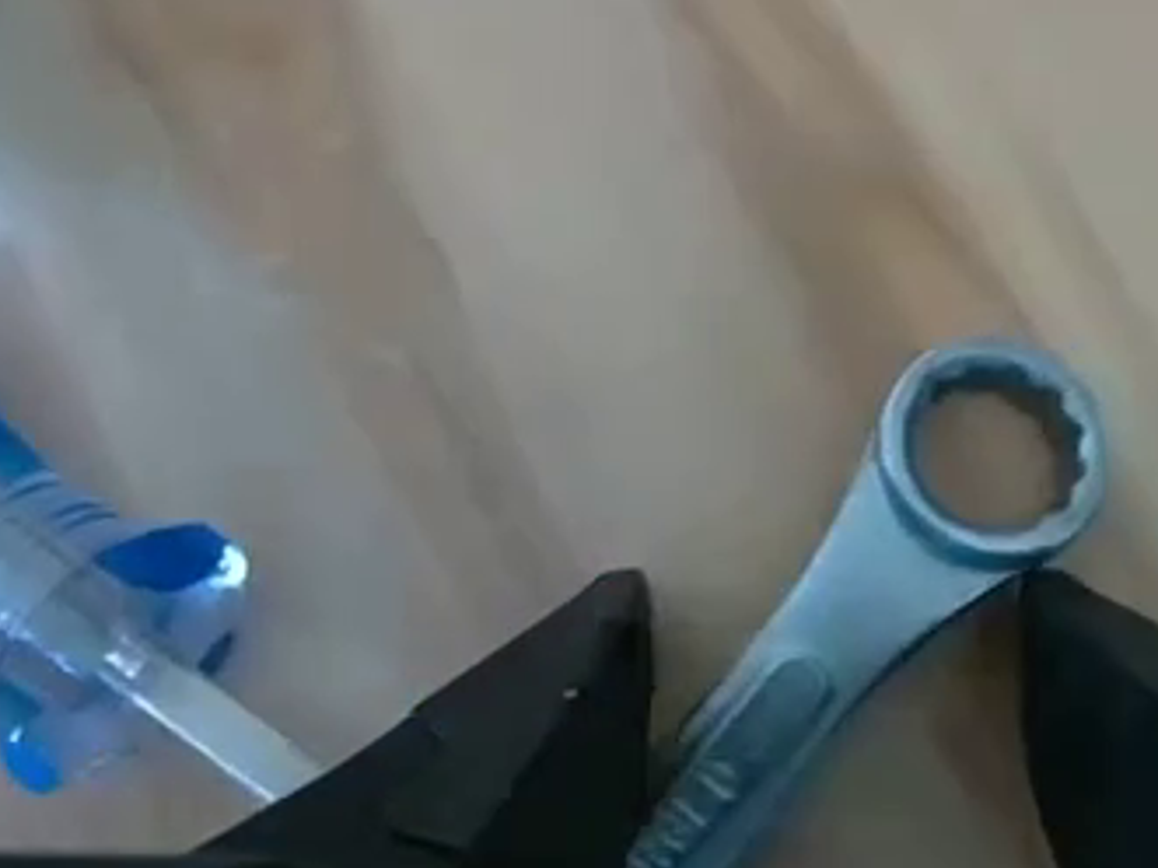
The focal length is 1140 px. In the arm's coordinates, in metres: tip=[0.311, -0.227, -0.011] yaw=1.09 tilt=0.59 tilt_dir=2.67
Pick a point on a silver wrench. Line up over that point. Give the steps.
Silver wrench: at (981, 467)
Going straight down, the gripper lands at: (846, 626)
Offset right in the picture ≈ 0.013 m
Offset up in the picture ≈ 0.015 m
Picture right, in the arm's axes = (cos(yaw), sin(yaw)) = (cos(1.09), sin(1.09)) = (0.462, 0.887)
Picture up, in the arm's axes = (-sin(yaw), cos(yaw)) = (-0.887, 0.462)
Move = offset right * picture right + offset up * picture up = 0.013 * (0.462, 0.887) + 0.015 * (-0.887, 0.462) = (-0.007, 0.018) m
Goal = tip + move = (0.311, -0.227) + (-0.007, 0.018) = (0.304, -0.209) m
Distance to move = sqrt((-0.007)^2 + 0.018^2) = 0.019 m
Lined up to begin with (within 0.02 m)? 0.019 < 0.02, so yes
